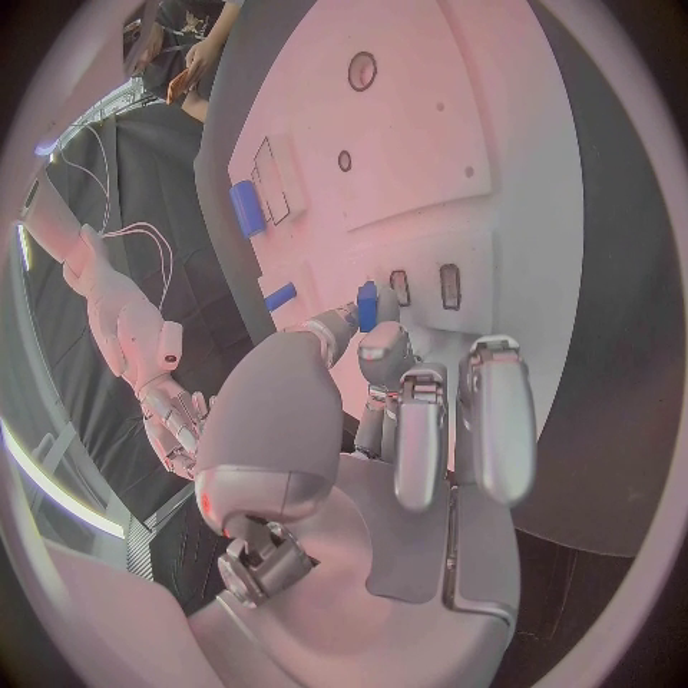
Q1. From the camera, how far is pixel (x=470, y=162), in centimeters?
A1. 6.6 cm

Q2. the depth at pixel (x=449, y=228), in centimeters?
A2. 9.6 cm

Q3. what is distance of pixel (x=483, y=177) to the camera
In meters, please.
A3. 0.066 m

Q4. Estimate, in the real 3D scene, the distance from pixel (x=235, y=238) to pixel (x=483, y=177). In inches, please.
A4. 16.8 in

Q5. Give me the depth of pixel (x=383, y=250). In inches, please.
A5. 5.1 in

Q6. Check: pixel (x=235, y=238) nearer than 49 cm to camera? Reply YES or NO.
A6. YES

